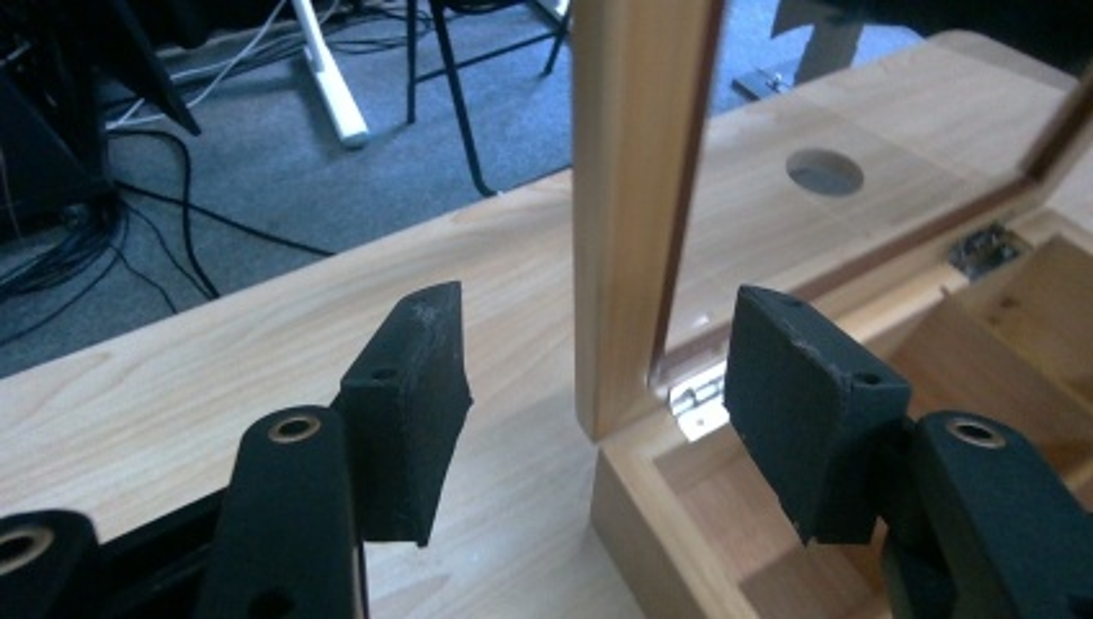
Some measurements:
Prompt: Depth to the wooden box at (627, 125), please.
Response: About 120mm.

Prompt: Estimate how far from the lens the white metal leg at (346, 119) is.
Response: The depth is 1392mm.

